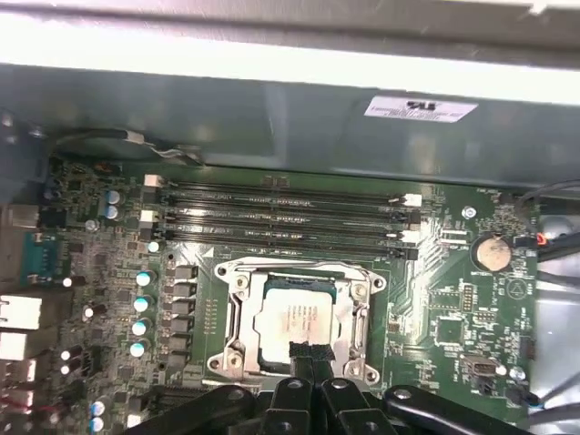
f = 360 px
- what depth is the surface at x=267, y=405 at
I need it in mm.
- 106 mm.
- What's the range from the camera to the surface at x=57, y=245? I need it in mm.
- 221 mm.
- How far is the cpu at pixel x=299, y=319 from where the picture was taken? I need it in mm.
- 211 mm.
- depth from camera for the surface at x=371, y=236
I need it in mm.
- 218 mm.
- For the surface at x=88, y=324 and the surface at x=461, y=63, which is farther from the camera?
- The surface at x=88, y=324.
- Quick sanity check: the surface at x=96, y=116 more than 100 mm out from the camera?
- Yes.
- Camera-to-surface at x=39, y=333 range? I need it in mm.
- 201 mm.
